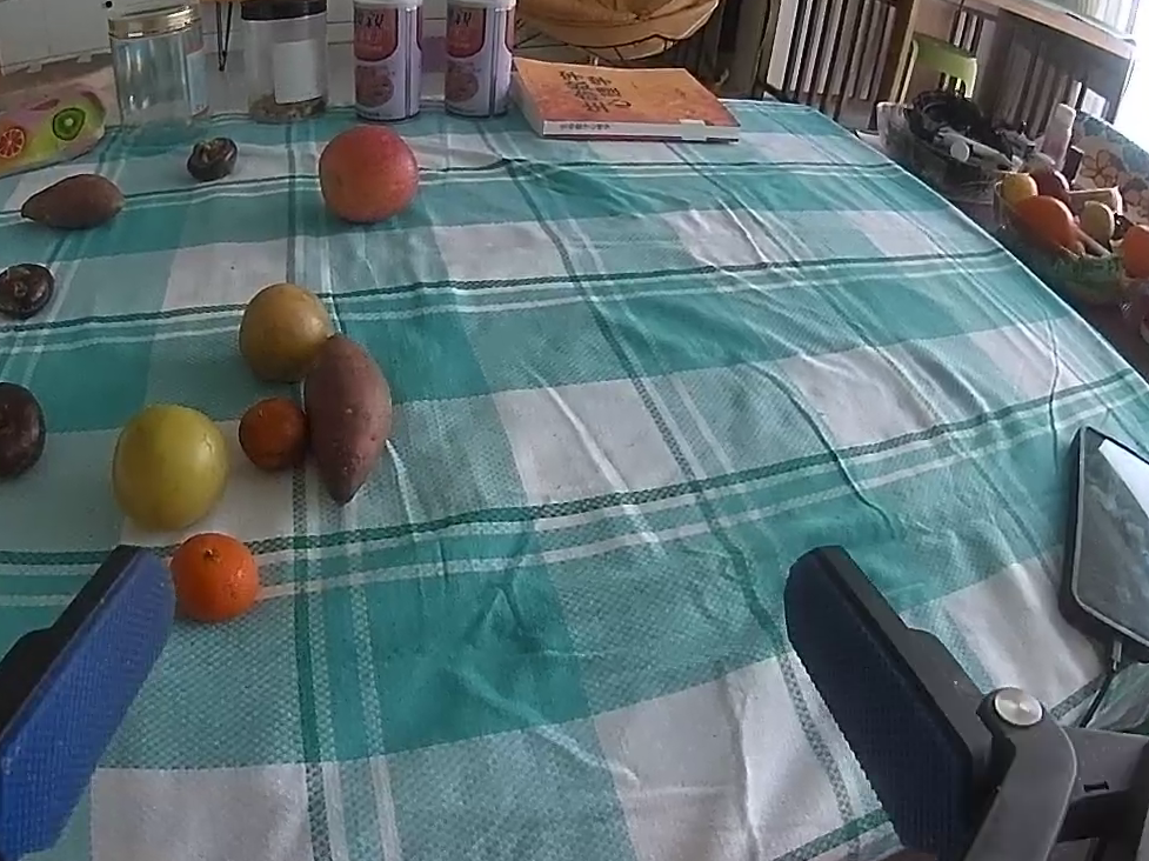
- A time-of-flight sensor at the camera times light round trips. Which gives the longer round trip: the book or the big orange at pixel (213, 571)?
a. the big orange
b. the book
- b
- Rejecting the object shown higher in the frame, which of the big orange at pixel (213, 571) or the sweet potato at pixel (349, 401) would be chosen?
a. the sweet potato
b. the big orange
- b
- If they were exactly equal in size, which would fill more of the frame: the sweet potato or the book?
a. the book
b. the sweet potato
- b
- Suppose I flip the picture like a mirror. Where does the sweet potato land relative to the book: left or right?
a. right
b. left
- a
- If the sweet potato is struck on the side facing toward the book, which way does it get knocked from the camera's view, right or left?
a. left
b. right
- a
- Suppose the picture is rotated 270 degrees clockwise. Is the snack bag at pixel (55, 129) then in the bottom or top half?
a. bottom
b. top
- a
